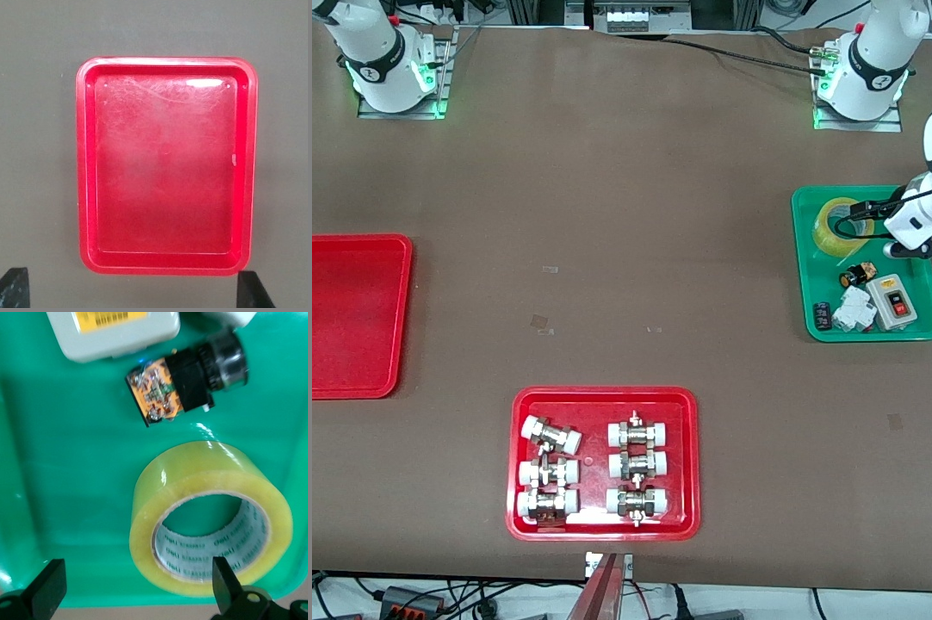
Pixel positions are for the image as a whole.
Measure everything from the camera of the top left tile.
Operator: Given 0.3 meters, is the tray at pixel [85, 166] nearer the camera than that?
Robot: No.
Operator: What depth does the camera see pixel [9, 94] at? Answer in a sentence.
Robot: The distance from the camera to pixel [9, 94] is 0.555 meters.
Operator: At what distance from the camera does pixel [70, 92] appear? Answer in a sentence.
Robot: The camera is separated from pixel [70, 92] by 0.550 meters.
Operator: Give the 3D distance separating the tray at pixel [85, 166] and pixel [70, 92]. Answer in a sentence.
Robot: distance from the tray at pixel [85, 166] to pixel [70, 92] is roughly 0.118 meters
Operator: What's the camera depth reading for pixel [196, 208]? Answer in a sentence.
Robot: Pixel [196, 208] sits 0.567 meters from the camera.
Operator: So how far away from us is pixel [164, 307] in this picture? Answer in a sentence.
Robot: The camera is separated from pixel [164, 307] by 0.594 meters.
